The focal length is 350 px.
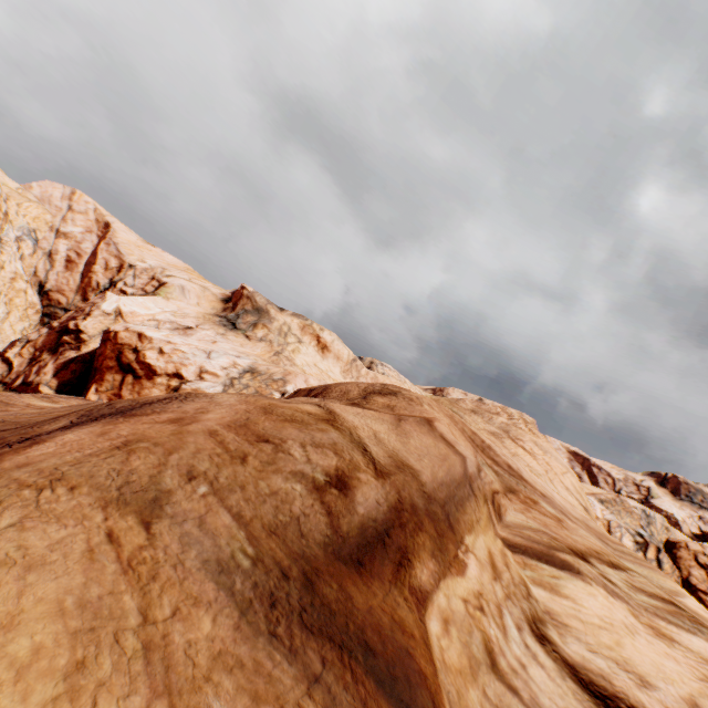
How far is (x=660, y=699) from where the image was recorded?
10.3ft

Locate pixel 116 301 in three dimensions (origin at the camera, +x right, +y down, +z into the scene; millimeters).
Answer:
(-18968, -4200, 28297)

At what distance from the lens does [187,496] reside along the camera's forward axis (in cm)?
271

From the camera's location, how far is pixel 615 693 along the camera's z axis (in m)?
3.14

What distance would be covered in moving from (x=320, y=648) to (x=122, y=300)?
108ft

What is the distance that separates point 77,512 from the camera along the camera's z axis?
202 centimetres

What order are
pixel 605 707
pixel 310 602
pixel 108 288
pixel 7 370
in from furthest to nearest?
pixel 108 288, pixel 7 370, pixel 605 707, pixel 310 602

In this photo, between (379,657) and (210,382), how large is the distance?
23.5 m

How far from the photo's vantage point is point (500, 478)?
666cm

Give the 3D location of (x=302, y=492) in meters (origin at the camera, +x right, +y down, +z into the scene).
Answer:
(-0.48, 1.30, 3.31)

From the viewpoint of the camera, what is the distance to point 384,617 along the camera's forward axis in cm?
259

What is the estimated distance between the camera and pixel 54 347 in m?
25.9

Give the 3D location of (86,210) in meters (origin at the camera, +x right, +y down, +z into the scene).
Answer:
(-29.03, -15.57, 38.47)

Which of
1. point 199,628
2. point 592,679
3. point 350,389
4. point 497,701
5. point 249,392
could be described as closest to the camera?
point 199,628

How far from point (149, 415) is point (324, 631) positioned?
287 cm

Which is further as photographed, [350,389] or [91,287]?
[91,287]

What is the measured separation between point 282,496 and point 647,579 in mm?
5780

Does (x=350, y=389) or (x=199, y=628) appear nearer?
(x=199, y=628)

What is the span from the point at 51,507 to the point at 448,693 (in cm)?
273

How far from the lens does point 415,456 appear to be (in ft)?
14.8

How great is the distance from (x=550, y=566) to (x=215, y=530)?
4272mm

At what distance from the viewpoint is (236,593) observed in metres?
2.12

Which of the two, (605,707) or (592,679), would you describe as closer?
(605,707)
